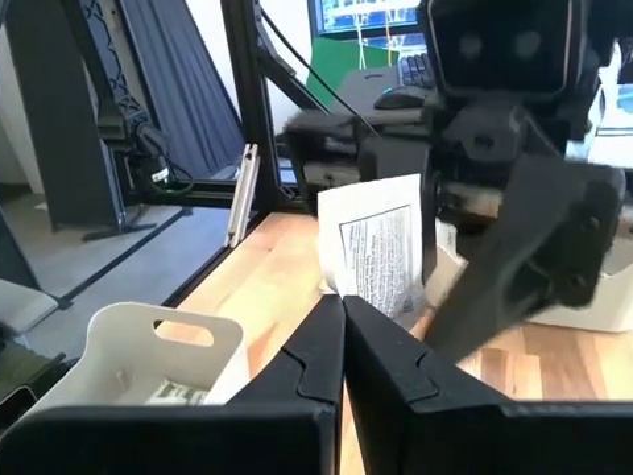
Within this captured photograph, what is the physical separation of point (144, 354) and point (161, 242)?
2.23 metres

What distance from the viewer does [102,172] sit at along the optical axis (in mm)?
2559

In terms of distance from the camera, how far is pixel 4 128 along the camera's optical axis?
9.741 feet

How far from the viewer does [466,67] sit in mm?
160

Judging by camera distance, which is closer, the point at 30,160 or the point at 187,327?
the point at 187,327

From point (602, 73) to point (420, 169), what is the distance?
0.238 feet

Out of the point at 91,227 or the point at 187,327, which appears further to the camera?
the point at 91,227

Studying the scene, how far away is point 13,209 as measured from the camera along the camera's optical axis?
10.478ft

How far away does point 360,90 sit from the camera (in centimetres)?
107.7

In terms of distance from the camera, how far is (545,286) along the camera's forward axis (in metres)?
0.15

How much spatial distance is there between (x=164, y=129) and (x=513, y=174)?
9.312ft

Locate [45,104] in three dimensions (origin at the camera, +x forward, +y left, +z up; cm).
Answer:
(243.1, 158.3, 77.4)

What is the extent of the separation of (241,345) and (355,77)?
3.684ft

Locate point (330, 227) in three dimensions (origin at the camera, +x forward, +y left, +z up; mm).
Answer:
(121, -4, 3)

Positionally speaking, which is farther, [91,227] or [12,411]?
[91,227]

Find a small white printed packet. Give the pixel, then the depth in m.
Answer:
[377, 251], 0.136 m

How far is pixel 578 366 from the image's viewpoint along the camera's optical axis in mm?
345

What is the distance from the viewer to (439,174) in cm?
17.6
